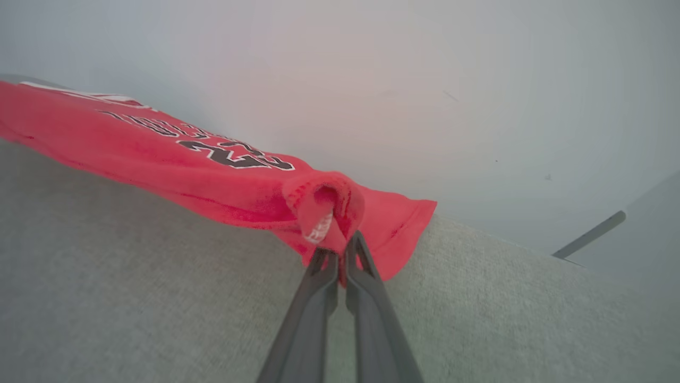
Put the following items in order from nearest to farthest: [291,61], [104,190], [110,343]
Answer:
[110,343] < [104,190] < [291,61]

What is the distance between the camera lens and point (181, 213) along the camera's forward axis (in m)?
0.214

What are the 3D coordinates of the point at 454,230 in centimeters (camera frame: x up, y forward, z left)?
(-3.7, 23.7, -10.5)

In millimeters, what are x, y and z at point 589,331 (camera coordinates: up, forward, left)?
(-106, 188, -189)

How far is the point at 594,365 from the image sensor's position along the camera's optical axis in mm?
172

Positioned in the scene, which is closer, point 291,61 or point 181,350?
point 181,350

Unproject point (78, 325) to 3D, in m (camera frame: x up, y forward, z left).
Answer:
(-0.084, 0.153, 0.160)

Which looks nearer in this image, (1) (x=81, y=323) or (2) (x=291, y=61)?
(1) (x=81, y=323)

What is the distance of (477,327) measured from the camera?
181mm

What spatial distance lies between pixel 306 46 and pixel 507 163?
28.9 centimetres

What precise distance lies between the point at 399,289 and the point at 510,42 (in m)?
0.249

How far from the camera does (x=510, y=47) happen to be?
0.245m

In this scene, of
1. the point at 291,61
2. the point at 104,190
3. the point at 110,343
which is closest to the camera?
the point at 110,343

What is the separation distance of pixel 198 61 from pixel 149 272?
33.2cm

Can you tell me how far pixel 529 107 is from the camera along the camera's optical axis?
27.6 cm

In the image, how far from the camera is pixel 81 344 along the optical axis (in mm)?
146

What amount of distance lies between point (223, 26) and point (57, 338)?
13.77 inches

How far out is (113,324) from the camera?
0.155 meters

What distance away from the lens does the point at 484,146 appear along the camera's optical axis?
328 mm

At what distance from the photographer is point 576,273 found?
0.220m

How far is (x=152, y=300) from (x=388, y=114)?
0.306 m

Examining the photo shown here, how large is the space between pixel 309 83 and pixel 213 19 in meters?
0.144
